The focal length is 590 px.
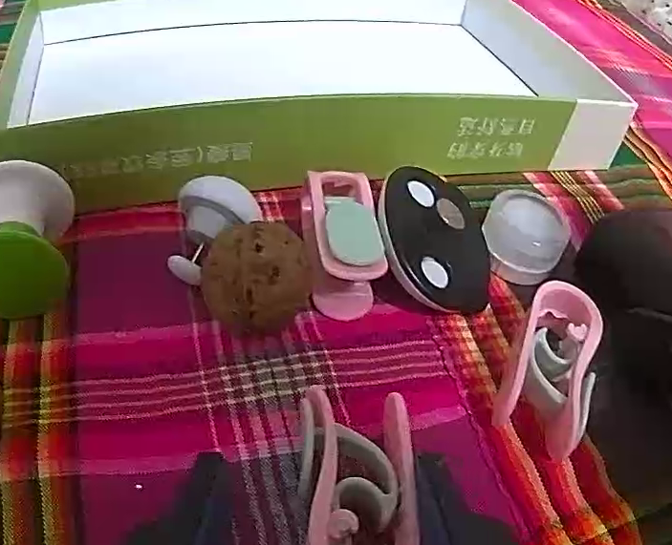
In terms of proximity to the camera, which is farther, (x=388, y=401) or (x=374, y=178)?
(x=374, y=178)

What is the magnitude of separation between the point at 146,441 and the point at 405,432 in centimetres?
6.0

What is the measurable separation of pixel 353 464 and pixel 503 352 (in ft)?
0.189

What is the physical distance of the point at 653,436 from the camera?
14.6 centimetres

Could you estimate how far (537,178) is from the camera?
0.738 feet

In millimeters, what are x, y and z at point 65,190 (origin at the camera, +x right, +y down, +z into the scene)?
(-76, -24, 152)

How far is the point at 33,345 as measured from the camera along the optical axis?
0.462ft

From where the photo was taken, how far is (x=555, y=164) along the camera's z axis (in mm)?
229

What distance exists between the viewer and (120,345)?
14.5 centimetres

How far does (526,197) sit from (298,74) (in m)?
0.123

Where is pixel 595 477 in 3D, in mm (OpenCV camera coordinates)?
(68, 52, 135)

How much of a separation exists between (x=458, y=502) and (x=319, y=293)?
0.080 m

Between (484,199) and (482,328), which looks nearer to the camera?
(482,328)

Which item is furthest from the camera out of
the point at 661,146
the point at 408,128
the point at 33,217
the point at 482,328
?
the point at 661,146

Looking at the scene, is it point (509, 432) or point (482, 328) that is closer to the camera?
point (509, 432)

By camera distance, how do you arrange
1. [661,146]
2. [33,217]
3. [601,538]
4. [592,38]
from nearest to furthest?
[601,538], [33,217], [661,146], [592,38]

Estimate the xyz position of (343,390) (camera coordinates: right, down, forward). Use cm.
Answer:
(0.2, 3.0, 14.5)

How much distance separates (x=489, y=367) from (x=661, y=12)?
2.974ft

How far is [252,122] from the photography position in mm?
174

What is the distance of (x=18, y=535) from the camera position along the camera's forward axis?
0.346 feet

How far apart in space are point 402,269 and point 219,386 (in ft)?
0.184

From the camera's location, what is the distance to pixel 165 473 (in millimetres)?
122

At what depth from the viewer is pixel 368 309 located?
0.164m
